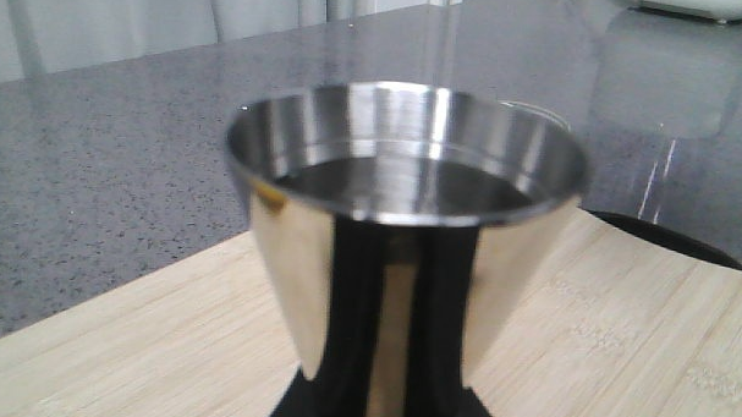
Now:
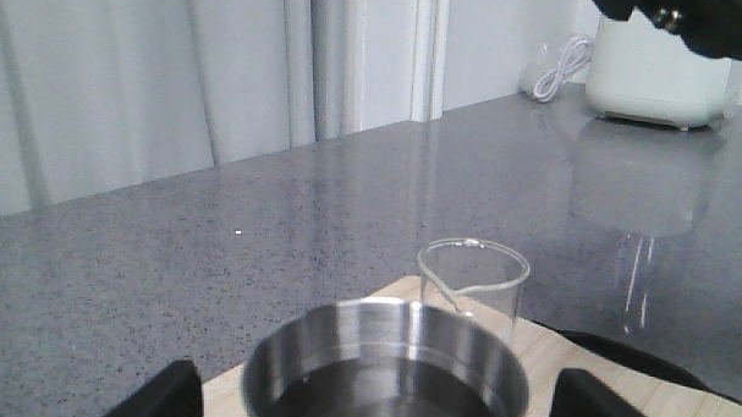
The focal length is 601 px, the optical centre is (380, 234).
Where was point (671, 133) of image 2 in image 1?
[708, 26]
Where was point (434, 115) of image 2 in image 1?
[454, 0]
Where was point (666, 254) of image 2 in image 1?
[701, 143]
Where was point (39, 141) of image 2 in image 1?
[29, 3]
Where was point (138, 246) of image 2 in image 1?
[138, 117]
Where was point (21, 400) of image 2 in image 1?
[17, 260]
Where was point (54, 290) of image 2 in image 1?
[50, 156]
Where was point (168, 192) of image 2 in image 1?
[169, 66]
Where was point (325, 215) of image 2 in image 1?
hidden
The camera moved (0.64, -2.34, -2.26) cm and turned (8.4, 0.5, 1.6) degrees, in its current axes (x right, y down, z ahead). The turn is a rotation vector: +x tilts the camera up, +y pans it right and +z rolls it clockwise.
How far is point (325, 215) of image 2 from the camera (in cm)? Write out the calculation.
Same point in image 1: hidden, so can't triangulate
Estimated depth ≈ 53.3 cm
